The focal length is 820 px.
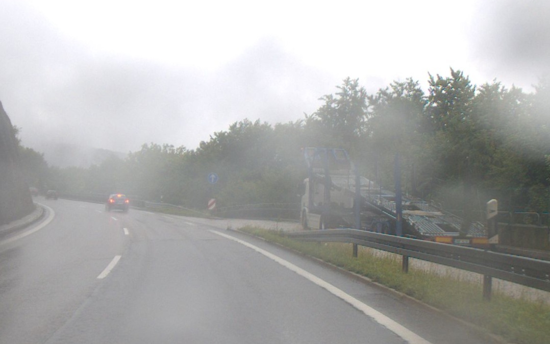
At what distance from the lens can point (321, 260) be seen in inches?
777

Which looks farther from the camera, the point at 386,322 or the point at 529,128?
the point at 529,128

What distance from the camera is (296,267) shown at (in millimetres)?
18506

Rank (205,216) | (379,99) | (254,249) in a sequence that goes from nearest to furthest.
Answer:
(254,249)
(205,216)
(379,99)

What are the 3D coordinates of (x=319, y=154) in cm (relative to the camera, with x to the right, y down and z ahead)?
(238, -88, 4431)

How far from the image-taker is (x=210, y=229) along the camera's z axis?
5927 centimetres

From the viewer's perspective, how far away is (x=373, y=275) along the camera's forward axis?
14.9 m

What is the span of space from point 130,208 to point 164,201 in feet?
15.1

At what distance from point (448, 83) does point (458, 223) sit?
4319cm

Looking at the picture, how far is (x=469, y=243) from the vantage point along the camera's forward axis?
26777mm

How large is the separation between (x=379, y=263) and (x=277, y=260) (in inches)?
174

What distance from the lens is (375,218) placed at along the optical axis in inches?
1514

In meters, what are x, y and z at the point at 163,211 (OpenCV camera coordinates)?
(-9.64, 3.27, 70.84)

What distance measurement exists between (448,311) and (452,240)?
16.3 meters

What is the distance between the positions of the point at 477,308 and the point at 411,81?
5975 centimetres

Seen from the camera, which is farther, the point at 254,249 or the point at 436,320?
the point at 254,249

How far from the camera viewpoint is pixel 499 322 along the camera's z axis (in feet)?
30.0

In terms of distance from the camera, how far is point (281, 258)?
20928 mm

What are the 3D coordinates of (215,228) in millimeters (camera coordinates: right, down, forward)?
(-4283, 3883, 59221)

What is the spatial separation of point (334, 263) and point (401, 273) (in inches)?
124

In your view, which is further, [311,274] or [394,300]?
[311,274]

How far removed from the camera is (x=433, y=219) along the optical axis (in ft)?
87.8

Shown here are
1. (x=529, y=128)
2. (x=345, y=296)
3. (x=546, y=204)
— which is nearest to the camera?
(x=345, y=296)
